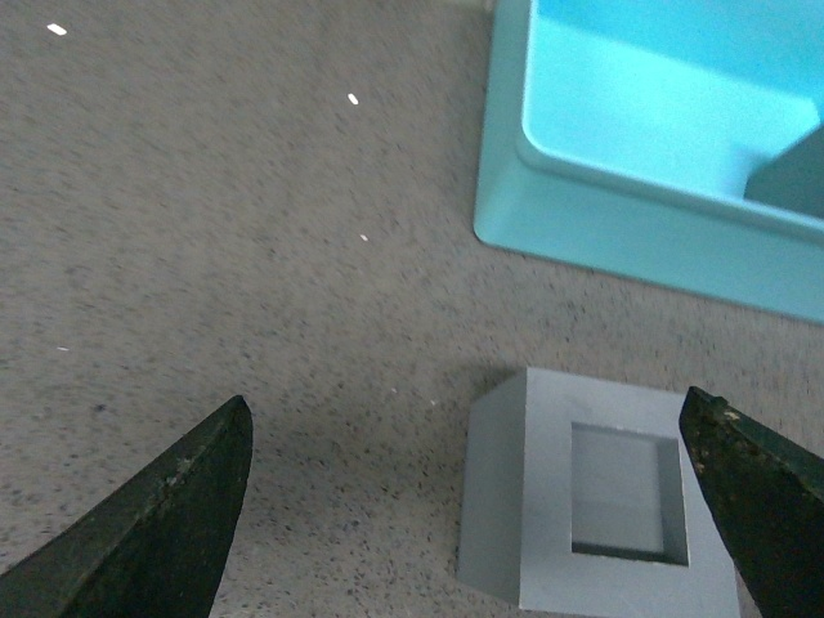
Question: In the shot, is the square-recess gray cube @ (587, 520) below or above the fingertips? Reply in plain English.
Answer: In the shot, the square-recess gray cube @ (587, 520) is below the fingertips.

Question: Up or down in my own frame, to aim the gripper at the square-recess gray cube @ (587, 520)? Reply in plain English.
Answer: In the end effector's frame, pointing straight at the square-recess gray cube @ (587, 520) requires the gripper to move down.

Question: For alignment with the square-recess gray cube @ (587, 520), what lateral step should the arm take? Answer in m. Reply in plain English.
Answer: The lateral shift required before the jaws line up with the square-recess gray cube @ (587, 520) is 0.061 metres right.

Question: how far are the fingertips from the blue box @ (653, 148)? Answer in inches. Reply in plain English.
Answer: The blue box @ (653, 148) is located 14.4 inches from the end effector's fingertips.

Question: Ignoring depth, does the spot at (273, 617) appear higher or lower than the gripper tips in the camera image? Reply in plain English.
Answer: The spot at (273, 617) is lower in the camera image.

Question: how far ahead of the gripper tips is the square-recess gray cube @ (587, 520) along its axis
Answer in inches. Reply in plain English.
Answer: The approach-axis offset between the TCP and the square-recess gray cube @ (587, 520) is 2.3 inches.

